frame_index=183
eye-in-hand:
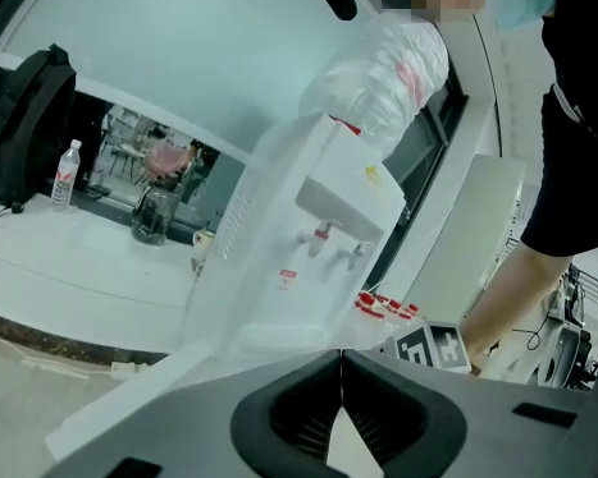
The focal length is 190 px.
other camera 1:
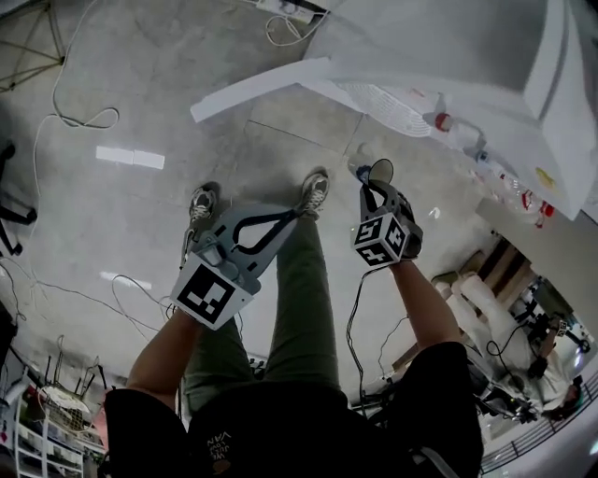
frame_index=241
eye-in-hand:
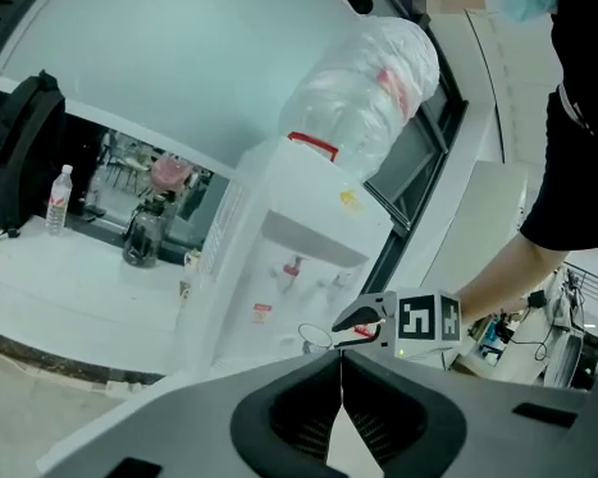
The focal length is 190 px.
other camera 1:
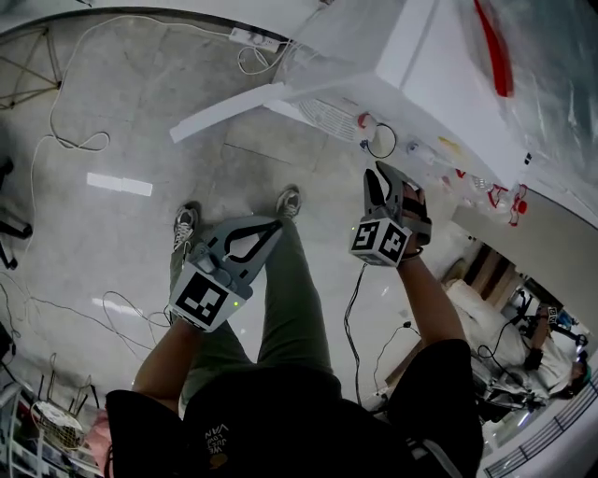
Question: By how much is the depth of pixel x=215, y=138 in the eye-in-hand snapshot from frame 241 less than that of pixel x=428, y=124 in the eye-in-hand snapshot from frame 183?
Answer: 531 millimetres

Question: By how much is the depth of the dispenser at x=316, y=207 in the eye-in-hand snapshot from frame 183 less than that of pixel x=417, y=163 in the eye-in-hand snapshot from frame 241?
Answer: 1134 millimetres

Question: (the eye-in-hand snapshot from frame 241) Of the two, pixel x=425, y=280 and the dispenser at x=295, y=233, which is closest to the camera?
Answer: the dispenser at x=295, y=233

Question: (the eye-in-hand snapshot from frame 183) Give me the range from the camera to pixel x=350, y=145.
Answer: about 327 millimetres

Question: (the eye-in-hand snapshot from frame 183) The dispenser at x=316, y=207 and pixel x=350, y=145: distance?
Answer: about 130 millimetres

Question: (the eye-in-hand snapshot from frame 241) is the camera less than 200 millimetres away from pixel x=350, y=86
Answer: no

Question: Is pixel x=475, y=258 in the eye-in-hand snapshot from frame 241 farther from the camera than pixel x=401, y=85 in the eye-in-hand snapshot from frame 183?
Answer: yes

